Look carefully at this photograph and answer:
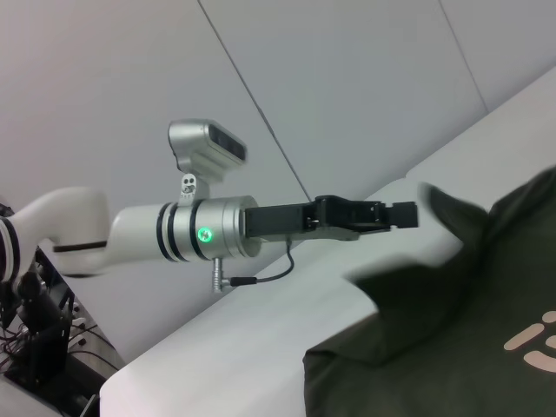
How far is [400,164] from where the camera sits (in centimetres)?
96.0

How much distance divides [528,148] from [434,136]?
0.247m

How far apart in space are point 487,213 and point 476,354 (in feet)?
0.809

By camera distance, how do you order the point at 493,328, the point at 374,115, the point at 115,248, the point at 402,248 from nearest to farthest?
1. the point at 493,328
2. the point at 115,248
3. the point at 402,248
4. the point at 374,115

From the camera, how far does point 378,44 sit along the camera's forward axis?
35.94 inches

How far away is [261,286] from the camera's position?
82.0cm

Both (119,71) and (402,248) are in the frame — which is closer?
(402,248)

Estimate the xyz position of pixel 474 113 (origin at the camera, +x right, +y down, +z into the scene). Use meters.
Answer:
(0.358, -0.181, 0.988)

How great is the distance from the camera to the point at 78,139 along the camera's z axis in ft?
2.600

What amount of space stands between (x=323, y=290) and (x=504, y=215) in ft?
0.791

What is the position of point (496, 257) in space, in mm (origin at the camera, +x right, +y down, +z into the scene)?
(211, 47, 523)

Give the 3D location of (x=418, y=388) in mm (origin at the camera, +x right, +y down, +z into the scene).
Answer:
(108, 142, 422)

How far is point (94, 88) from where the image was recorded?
78.8cm

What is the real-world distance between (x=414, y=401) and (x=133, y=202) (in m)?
0.562

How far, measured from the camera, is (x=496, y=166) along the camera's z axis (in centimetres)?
74.5

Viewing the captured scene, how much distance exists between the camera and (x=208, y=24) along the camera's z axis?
823 mm

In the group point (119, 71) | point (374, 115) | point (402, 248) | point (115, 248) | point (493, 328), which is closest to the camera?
point (493, 328)

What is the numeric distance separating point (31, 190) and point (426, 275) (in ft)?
1.894

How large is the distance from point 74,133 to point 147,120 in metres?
0.107

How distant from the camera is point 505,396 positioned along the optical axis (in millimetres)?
370

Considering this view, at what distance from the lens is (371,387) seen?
1.480ft

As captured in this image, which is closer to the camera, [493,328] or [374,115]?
[493,328]

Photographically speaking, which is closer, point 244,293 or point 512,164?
point 512,164
